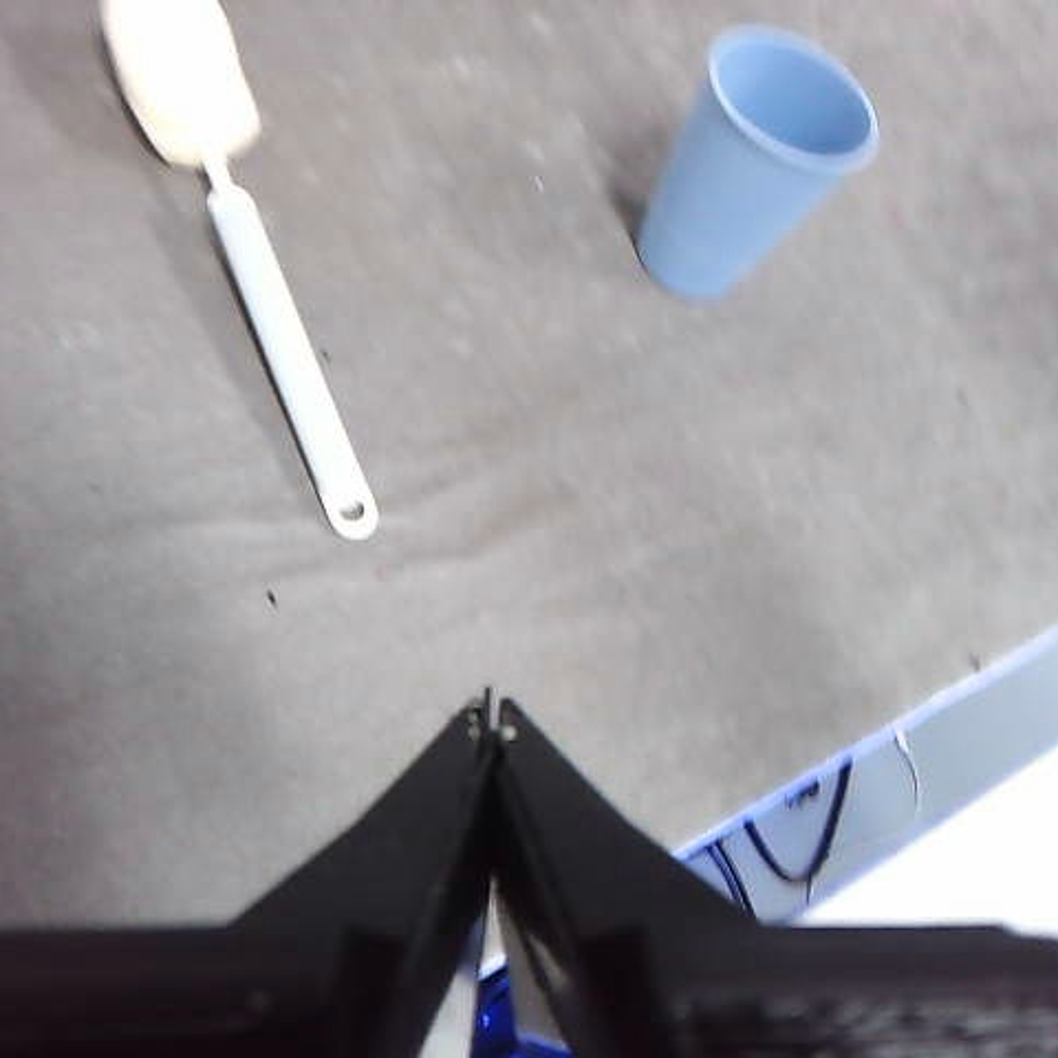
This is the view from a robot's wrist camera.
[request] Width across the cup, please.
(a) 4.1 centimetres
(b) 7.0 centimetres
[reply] b
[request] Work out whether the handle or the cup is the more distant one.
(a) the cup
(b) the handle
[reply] a
